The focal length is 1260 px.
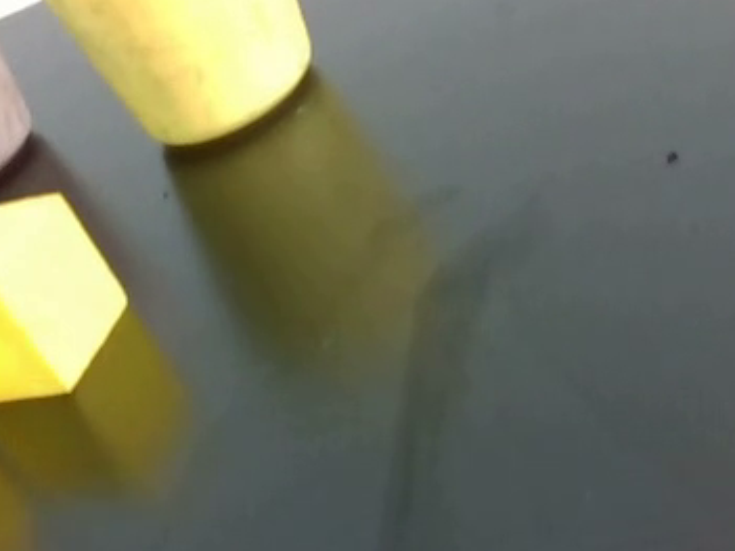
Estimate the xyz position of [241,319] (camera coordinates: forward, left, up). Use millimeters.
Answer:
(280, 28, -10)

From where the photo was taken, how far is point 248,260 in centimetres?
29.9

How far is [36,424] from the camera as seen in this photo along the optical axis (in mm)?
282

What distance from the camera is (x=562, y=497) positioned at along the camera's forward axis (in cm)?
19.7

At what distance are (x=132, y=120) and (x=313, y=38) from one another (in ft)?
0.216

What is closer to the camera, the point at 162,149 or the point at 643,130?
the point at 643,130

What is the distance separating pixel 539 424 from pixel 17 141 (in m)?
0.282

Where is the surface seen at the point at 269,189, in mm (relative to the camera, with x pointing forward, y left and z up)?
(323, 25, 22)

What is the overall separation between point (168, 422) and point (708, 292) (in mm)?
111

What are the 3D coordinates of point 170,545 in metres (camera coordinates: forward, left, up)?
(0.230, 0.036, -0.050)

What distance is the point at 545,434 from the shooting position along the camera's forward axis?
0.687 ft

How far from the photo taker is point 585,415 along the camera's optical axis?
209 mm

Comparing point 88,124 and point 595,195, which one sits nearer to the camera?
point 595,195

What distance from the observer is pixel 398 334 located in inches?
9.83

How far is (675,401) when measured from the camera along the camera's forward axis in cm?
20.4

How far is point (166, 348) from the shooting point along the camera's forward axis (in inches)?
11.20

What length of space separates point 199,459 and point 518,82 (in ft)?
0.395

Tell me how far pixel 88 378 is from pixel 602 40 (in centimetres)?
14.2

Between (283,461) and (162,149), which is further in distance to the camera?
(162,149)

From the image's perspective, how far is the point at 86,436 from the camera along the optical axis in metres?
0.270

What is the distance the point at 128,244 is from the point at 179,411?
0.268 feet
